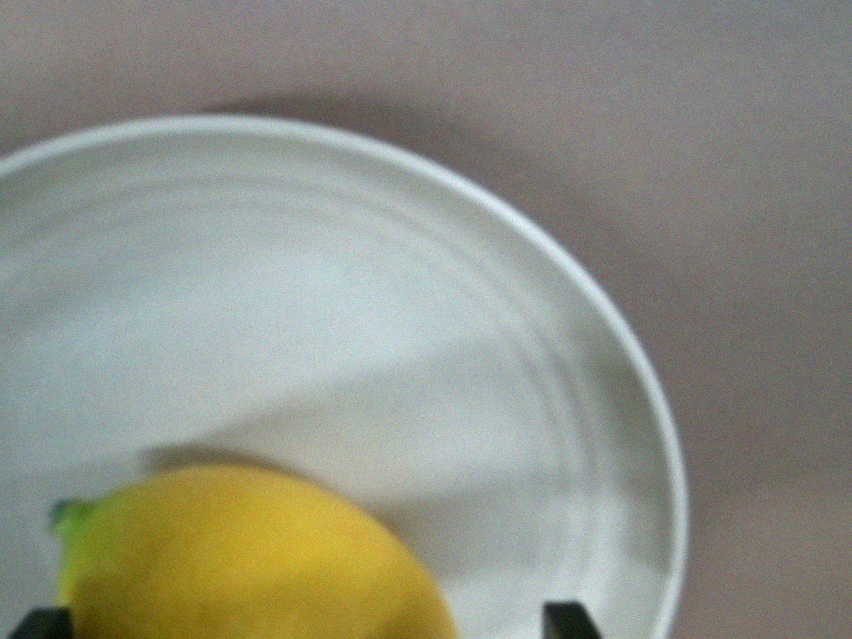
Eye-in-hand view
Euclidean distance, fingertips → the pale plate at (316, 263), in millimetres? 75
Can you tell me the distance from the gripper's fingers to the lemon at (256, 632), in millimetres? 23
